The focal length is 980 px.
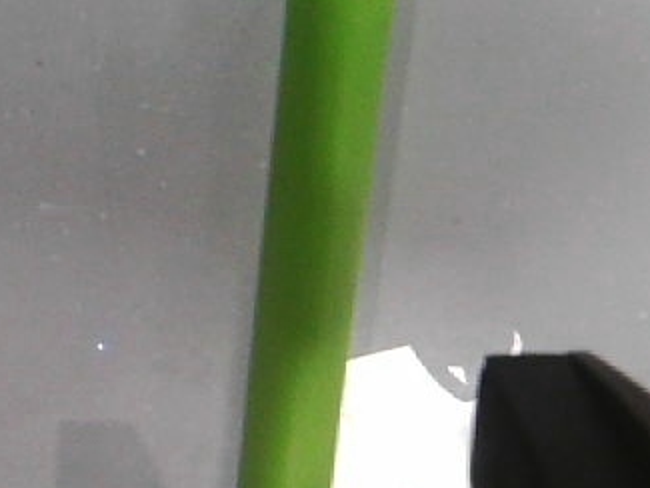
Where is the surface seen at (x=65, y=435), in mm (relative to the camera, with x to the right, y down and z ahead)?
(-44, 32, 165)

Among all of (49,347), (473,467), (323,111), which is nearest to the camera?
(473,467)

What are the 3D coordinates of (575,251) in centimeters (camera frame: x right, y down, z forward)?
(3.9, 0.1, 16.2)

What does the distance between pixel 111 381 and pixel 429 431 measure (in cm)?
5.3

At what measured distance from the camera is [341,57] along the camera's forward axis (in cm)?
13.8

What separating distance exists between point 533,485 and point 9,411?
0.318ft

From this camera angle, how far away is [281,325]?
0.150 m

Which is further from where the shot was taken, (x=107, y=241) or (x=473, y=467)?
(x=107, y=241)

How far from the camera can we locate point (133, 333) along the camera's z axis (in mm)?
161

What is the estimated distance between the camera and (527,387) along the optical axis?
0.351 feet

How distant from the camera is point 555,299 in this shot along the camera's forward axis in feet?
0.538

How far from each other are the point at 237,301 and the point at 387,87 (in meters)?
0.042

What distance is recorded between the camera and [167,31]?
15.0 cm

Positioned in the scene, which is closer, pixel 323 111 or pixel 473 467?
pixel 473 467

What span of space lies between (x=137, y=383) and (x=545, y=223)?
71 millimetres

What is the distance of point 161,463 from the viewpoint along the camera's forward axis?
167 mm

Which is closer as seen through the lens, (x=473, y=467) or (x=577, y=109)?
(x=473, y=467)

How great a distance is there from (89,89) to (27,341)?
1.71 inches

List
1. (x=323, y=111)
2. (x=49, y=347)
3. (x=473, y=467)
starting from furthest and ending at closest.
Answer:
(x=49, y=347) > (x=323, y=111) > (x=473, y=467)

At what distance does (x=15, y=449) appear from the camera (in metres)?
0.165

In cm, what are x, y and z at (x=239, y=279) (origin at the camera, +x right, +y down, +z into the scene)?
(-1.4, 0.6, 16.1)

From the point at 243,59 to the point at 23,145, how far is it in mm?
38

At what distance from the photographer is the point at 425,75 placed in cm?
15.4
